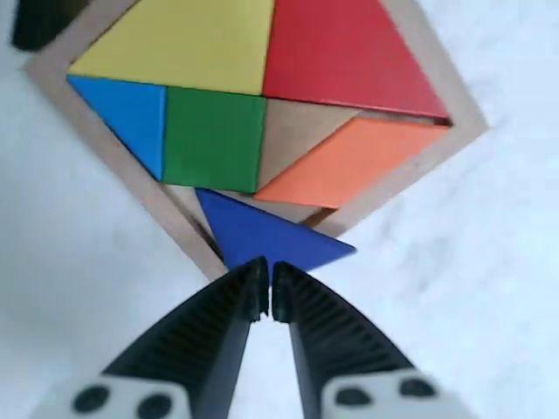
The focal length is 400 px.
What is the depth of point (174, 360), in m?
0.08
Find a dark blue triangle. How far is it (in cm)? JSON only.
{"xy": [266, 236], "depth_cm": 16.6}
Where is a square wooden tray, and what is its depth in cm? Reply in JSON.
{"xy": [113, 166], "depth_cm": 16.1}
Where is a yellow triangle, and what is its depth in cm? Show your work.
Position in the image: (184, 43)
Opposite edges: (107, 32), (266, 47)
Apparent size = sqrt((266 - 107)^2 + (47 - 32)^2) = 160 px
True size ≈ 5.8 cm
Depth = focal length * true size / apparent size = 400 * 5.8 / 160 = 14.5 cm
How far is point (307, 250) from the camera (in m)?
0.17
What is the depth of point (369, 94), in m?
0.16
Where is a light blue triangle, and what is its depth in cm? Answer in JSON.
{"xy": [127, 110], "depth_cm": 15.2}
